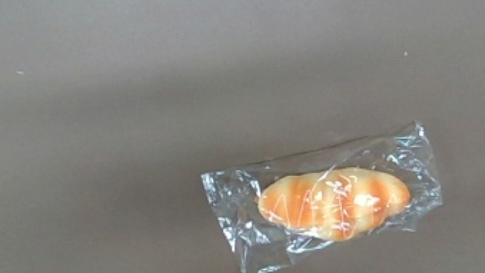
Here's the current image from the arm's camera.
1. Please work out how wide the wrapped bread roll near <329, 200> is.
60 mm
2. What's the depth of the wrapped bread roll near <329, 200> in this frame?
470 mm
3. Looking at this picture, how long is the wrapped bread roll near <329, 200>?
129 mm
